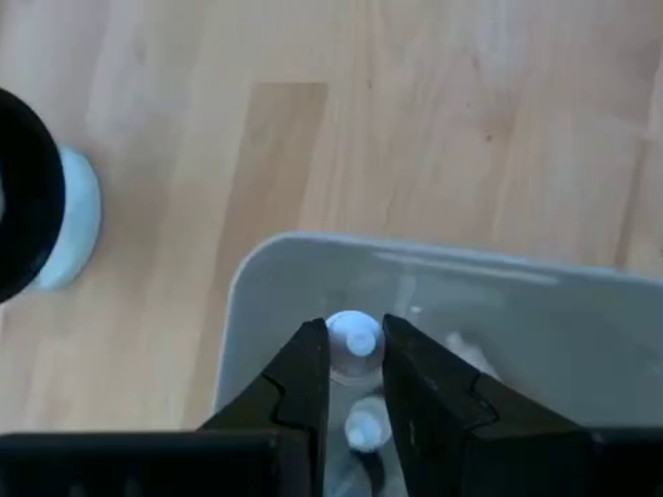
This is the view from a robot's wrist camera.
**Say the depth of the point at <359, 164>.
Options: 21.8cm | 41.6cm | 11.5cm | 79.2cm**
21.8cm

**Which is nearer to us in this shot, the point at <323, 365> or the point at <91, 307>?
Options: the point at <323, 365> | the point at <91, 307>**
the point at <323, 365>

**camera to the point at <591, 200> longer than camera to the point at <299, 58>?
Options: No | Yes**
No

